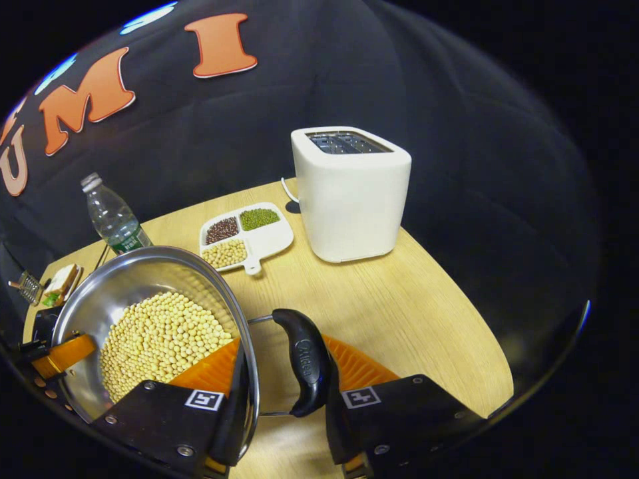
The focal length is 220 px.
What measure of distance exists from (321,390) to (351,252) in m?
0.198

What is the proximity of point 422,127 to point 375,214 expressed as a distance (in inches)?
19.04

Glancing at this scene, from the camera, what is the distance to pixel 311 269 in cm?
27.8

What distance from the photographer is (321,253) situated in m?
0.267

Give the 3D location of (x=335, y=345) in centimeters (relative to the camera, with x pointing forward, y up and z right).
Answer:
(11.5, -7.3, 1.2)

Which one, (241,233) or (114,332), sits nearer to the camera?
(114,332)

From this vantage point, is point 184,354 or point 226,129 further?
point 226,129

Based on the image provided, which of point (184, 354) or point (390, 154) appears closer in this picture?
point (184, 354)

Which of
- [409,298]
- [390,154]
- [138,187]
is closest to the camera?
[390,154]

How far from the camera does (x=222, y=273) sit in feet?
0.909

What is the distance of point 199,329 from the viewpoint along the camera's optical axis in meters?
0.153

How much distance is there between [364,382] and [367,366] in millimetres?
15

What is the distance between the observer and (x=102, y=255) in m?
0.301

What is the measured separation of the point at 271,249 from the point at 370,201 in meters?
0.156

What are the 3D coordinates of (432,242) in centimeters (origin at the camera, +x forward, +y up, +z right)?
(67.1, -0.9, 39.7)

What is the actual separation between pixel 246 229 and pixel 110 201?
0.222 metres

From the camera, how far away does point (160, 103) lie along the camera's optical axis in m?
0.295

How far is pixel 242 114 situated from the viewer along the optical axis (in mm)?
420

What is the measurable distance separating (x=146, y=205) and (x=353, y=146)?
0.556 m

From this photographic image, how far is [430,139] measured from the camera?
0.489m

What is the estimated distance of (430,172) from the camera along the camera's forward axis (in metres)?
0.552

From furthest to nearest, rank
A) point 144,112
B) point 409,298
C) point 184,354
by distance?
point 144,112 → point 409,298 → point 184,354

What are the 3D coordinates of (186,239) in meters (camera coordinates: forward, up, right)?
(0.343, 0.001, -0.248)
